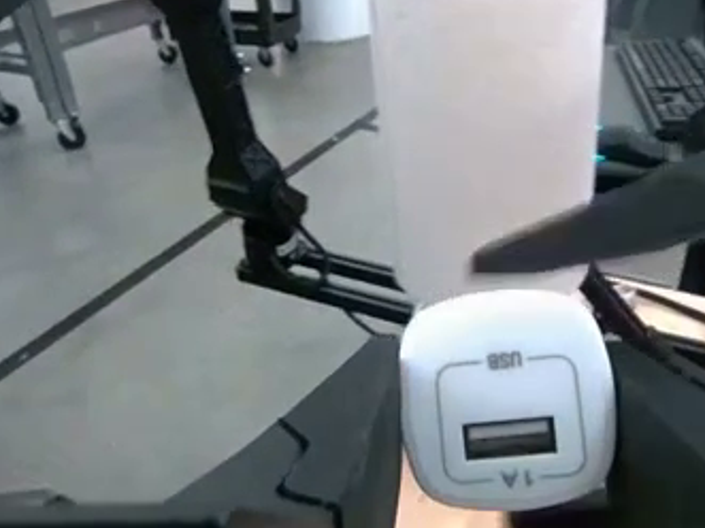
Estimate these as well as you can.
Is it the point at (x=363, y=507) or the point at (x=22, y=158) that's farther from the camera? the point at (x=22, y=158)
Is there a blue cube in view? no
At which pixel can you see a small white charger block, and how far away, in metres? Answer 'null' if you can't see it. (x=503, y=422), 0.09 meters
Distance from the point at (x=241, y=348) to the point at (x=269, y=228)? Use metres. 1.42 meters
